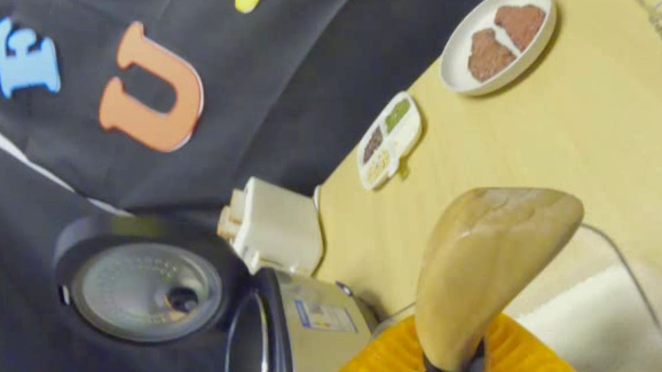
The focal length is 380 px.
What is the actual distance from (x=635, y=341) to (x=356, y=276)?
415 mm

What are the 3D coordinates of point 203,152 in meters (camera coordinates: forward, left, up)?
(0.904, 0.337, 0.089)

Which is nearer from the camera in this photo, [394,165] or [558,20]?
[558,20]

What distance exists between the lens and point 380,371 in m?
0.096

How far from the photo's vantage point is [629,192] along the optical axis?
0.700 feet

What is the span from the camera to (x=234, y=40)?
0.726 m

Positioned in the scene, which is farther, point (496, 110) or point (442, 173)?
point (442, 173)

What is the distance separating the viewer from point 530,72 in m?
0.367

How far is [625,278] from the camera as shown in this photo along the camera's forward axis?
0.632 ft

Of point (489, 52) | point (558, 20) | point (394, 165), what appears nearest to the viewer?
point (558, 20)

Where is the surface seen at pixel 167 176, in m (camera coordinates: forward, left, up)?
(0.938, 0.460, 0.020)

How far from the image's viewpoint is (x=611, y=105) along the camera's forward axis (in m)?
0.252

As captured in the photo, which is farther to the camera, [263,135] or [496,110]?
[263,135]

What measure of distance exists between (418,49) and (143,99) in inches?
26.57

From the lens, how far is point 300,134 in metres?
0.874

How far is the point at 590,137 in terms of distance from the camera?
26.4 centimetres

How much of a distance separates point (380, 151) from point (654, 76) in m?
0.440

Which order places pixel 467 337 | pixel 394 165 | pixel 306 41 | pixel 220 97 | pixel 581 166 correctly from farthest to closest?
1. pixel 220 97
2. pixel 306 41
3. pixel 394 165
4. pixel 581 166
5. pixel 467 337

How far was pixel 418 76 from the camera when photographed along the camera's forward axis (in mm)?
744

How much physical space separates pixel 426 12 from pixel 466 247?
2.317ft

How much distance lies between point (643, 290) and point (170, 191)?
104.1cm

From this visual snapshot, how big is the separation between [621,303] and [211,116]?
0.872 m

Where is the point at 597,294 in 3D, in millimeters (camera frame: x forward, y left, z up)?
(210, -191, -100)
